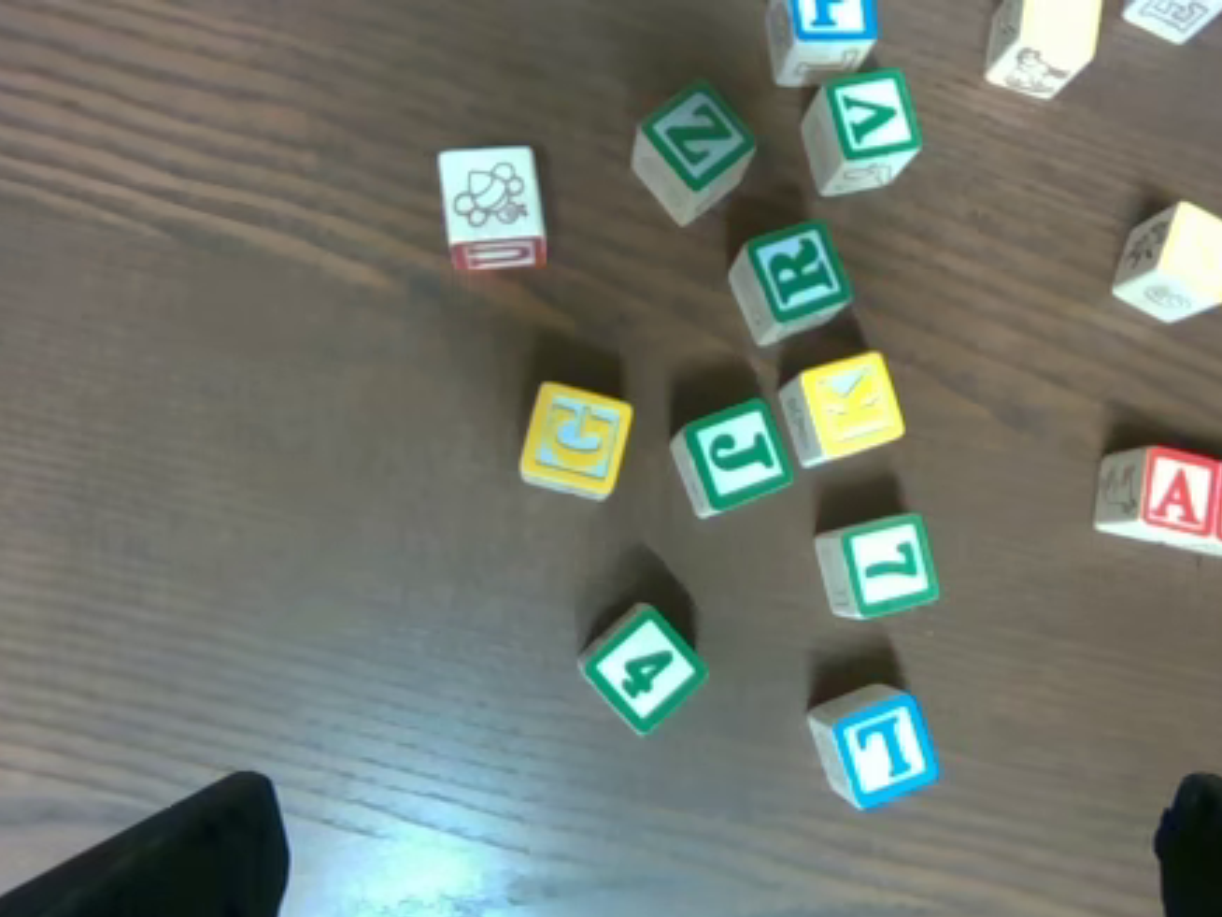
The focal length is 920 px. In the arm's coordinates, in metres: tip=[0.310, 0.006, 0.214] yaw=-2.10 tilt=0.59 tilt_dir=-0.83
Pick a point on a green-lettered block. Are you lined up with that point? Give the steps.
Green-lettered block: at (643, 671)
Spot straight below the gripper: (590, 677)
Gap right in the picture ≈ 0.016 m
Gap up in the picture ≈ 0.002 m
Picture right, in the arm's axes = (cos(yaw), sin(yaw)) = (cos(-2.10), sin(-2.10)) = (-0.505, -0.863)
Picture up, in the arm's axes = (-sin(yaw), cos(yaw)) = (0.863, -0.505)
Move = gap right · picture right + gap up · picture up = 0.016 · (-0.505, -0.863) + 0.002 · (0.863, -0.505) = (-0.006, -0.015) m
Goal = tip + move = (0.310, 0.006) + (-0.006, -0.015) = (0.304, -0.009) m
Distance to move = √((-0.006)² + (-0.015)²) = 0.016 m
Lined up (within 0.02 m)? 0.016 < 0.02, so yes
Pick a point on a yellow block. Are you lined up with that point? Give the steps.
Yellow block: at (581, 422)
Spot straight below the gripper: (590, 677)
Gap right in the picture ≈ -0.005 m
Gap up in the picture ≈ 0.080 m
Picture right, in the arm's axes = (cos(yaw), sin(yaw)) = (cos(-2.10), sin(-2.10)) = (-0.505, -0.863)
Picture up, in the arm's axes = (-sin(yaw), cos(yaw)) = (0.863, -0.505)
Move = gap right · picture right + gap up · picture up = -0.005 · (-0.505, -0.863) + 0.080 · (0.863, -0.505) = (0.072, -0.036) m
Goal = tip + move = (0.310, 0.006) + (0.072, -0.036) = (0.382, -0.030) m
Distance to move = √(0.072² + (-0.036)²) = 0.080 m
Lined up (within 0.02 m)? 0.080 ≥ 0.02, so no
